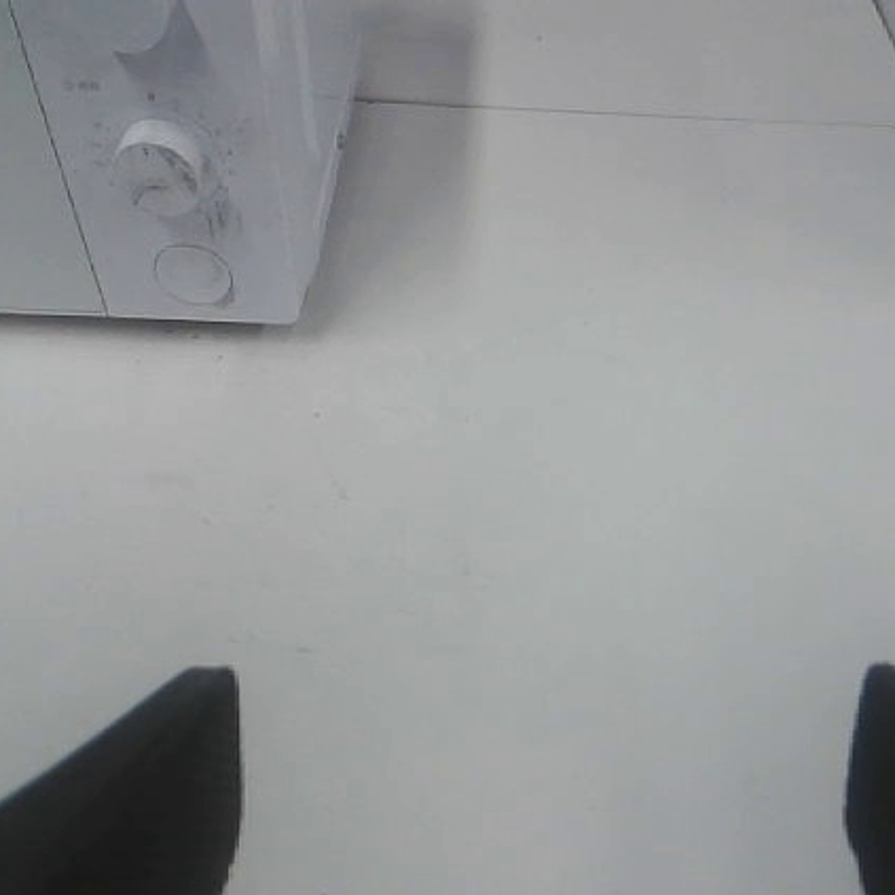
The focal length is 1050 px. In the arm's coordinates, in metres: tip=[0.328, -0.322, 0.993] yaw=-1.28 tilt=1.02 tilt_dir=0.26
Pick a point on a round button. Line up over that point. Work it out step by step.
Round button: at (191, 274)
Spot straight below the gripper: below the image
Gap right in the image ≈ -0.151 m
Gap up in the image ≈ 0.332 m
Image right, in the arm's axes = (cos(yaw), sin(yaw)) = (cos(-1.28), sin(-1.28)) = (0.287, -0.958)
Image up, in the arm's axes = (-sin(yaw), cos(yaw)) = (0.958, 0.287)
Move = gap right × image right + gap up × image up = -0.151 × (0.287, -0.958) + 0.332 × (0.958, 0.287) = (0.275, 0.240) m
Target = tip + move = (0.328, -0.322) + (0.275, 0.240) = (0.603, -0.082) m
Distance to move = √(0.275² + 0.240²) = 0.365 m
Lined up before the move (within 0.02 m)? 0.365 ≥ 0.02, so no
